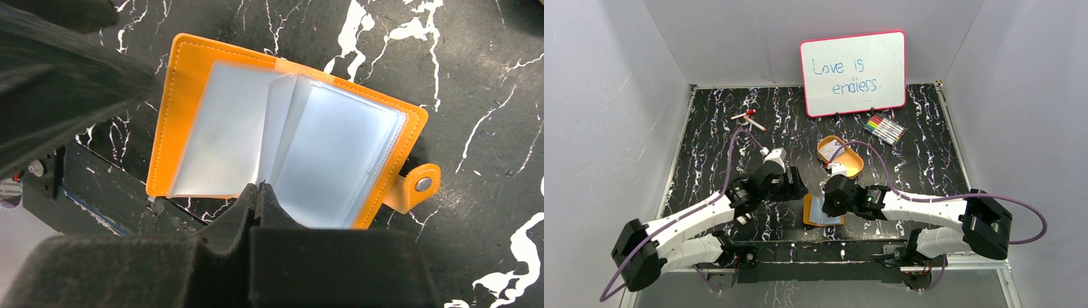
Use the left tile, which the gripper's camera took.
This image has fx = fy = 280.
The approach-axis offset between the TCP and the card holder at <186, 84> is 0.04m.
For alignment with the card holder at <186, 84>, the direction of travel is left.
